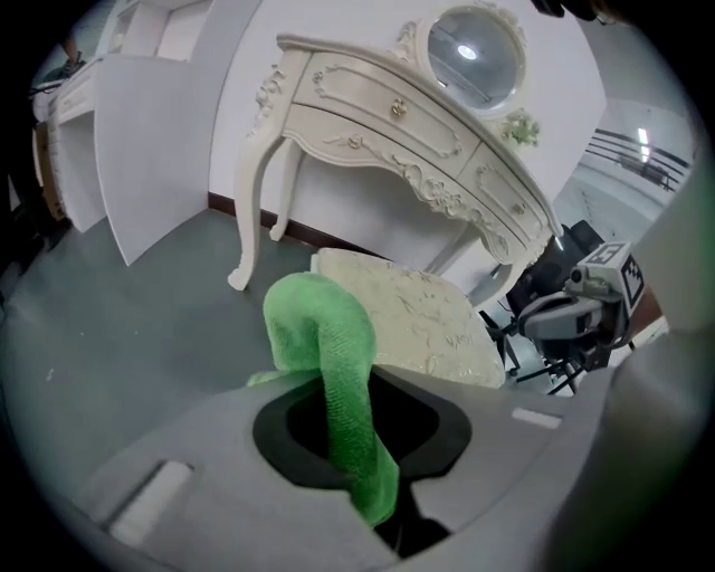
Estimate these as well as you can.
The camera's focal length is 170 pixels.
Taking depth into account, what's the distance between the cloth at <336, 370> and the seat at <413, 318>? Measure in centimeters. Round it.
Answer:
About 17 centimeters.
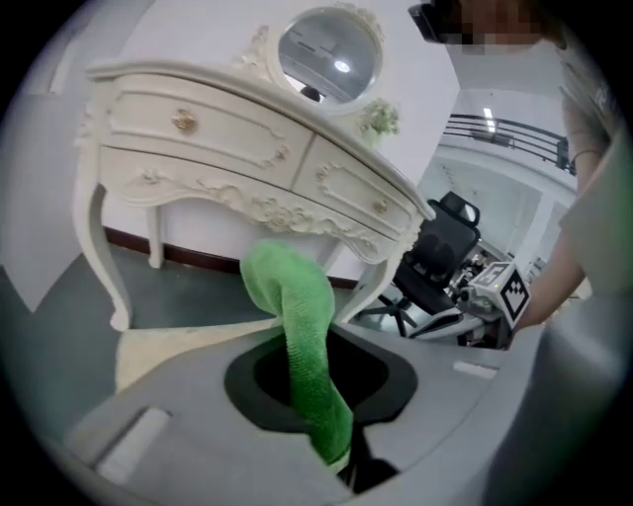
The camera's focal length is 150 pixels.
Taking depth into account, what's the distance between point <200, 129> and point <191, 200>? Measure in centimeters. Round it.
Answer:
About 57 centimeters.
